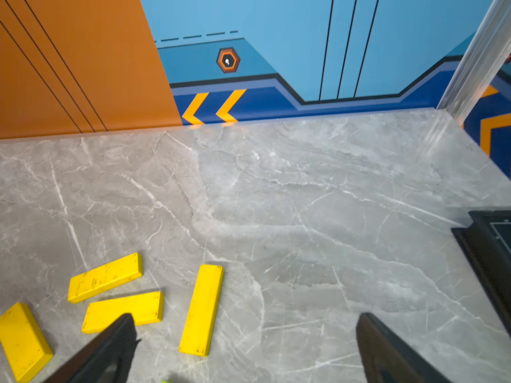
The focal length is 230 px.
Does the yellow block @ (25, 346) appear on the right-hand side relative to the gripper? no
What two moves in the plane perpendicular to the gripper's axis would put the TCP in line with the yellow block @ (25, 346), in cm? left by 25.6 / down by 17.3
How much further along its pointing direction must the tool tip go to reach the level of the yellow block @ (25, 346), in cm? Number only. 9.7
